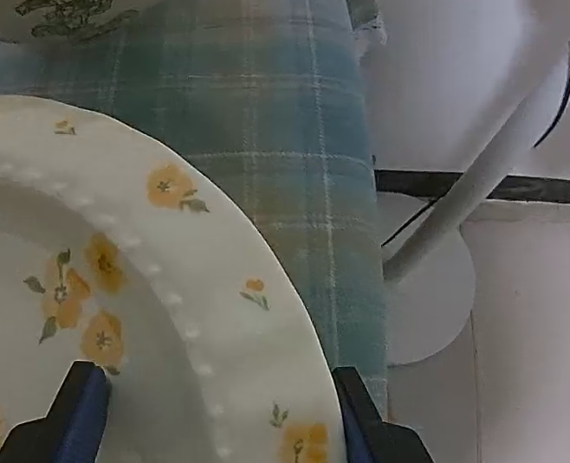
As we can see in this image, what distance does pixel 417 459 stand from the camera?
86mm

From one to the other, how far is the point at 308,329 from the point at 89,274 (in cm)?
5.5

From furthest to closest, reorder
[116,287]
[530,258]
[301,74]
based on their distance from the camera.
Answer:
1. [530,258]
2. [301,74]
3. [116,287]

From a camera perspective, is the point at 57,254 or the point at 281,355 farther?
the point at 57,254

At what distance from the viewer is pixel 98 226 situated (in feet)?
0.383

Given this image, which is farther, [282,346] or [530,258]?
[530,258]

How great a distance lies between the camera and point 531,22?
1.849 ft

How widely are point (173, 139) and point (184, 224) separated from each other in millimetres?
69

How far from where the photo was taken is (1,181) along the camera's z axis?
0.396 ft

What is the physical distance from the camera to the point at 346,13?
211 millimetres

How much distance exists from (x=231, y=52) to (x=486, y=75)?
571 millimetres

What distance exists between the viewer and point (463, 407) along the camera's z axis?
0.875 m

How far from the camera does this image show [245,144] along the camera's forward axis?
0.584ft

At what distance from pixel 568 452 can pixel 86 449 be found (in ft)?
3.361

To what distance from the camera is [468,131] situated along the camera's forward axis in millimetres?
796

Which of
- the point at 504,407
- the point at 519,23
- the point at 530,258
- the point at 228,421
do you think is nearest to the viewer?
the point at 228,421

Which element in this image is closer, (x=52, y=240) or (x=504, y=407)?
(x=52, y=240)

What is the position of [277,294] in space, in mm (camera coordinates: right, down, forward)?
(-1, 13, 109)

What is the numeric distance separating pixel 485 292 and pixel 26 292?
3.108 ft

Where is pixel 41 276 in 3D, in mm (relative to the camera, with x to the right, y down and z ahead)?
(-62, 12, 127)

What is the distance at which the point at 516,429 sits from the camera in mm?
862

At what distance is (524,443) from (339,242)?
893 mm

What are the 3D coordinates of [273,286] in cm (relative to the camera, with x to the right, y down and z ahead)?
(-0.2, 1.1, 11.0)
